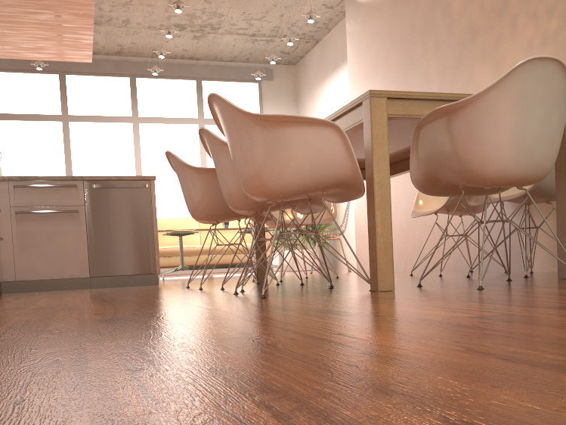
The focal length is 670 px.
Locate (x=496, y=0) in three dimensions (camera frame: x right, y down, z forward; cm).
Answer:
(150, -147, 484)

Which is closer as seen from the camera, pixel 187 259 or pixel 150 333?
pixel 150 333

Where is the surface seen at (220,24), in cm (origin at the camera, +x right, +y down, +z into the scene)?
(-84, -252, 954)

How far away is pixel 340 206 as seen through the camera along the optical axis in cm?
969

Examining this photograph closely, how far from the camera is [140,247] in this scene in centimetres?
553

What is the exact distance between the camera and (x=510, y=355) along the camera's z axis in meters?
0.86

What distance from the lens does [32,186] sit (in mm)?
5303

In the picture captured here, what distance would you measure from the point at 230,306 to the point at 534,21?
10.7ft

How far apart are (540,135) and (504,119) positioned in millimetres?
171

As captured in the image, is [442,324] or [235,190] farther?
[235,190]

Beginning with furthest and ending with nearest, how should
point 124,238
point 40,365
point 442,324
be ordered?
point 124,238, point 442,324, point 40,365

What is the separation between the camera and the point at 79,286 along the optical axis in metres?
5.39

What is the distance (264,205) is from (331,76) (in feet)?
22.2

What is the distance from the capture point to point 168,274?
34.9 feet

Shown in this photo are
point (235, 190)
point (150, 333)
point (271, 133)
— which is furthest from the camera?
point (235, 190)

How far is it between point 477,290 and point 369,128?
78 centimetres

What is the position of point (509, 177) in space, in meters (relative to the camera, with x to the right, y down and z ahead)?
(0.90, -0.14, 2.65)

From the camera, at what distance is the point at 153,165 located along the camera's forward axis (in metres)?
10.7

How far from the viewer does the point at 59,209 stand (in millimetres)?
5389

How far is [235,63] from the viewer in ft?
36.9

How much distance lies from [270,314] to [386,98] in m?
1.29

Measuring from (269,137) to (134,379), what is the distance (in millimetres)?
1985

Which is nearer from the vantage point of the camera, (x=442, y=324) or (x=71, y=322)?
(x=442, y=324)
